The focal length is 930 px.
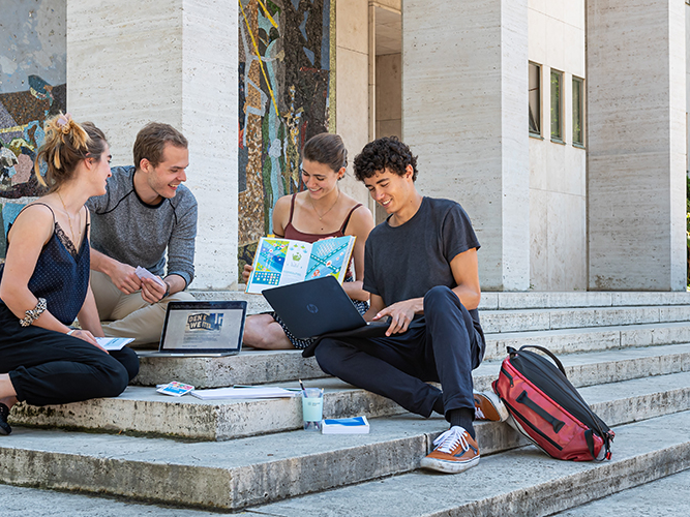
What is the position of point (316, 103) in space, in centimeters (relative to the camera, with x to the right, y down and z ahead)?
(-41, -219, 1318)

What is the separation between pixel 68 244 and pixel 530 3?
41.2 ft

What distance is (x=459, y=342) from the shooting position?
4.07m

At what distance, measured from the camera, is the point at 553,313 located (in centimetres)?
759

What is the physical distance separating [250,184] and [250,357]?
7.66 meters

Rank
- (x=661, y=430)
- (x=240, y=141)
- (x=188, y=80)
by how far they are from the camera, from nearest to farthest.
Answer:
(x=661, y=430) → (x=188, y=80) → (x=240, y=141)

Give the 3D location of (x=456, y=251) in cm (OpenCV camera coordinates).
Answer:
(54, -3, 445)

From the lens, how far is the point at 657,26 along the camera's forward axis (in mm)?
12887

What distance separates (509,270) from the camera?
9.64 meters

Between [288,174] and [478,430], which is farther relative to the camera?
[288,174]

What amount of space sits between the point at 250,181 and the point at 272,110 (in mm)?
1059

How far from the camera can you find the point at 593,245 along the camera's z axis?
44.3ft

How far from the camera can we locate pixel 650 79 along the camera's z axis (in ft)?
42.4

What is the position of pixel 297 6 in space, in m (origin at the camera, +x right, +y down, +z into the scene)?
(-0.66, -3.48, 12.83)

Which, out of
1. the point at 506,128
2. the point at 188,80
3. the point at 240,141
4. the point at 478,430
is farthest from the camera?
the point at 240,141

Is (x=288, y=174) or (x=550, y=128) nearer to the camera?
(x=288, y=174)

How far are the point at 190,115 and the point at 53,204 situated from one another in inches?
106

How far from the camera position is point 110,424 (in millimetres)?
3950

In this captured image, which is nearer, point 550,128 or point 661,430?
point 661,430

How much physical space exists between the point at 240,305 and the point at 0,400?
3.91ft

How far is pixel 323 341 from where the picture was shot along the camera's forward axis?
4.49m

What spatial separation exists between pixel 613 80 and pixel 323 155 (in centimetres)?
921

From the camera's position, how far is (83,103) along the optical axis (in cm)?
692
